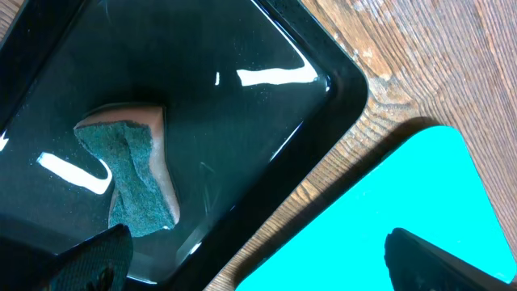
fingertip-to-sponge at (119, 133) distance (cm): 11.6
fingertip-to-black tray at (324, 102) distance (cm): 15.1
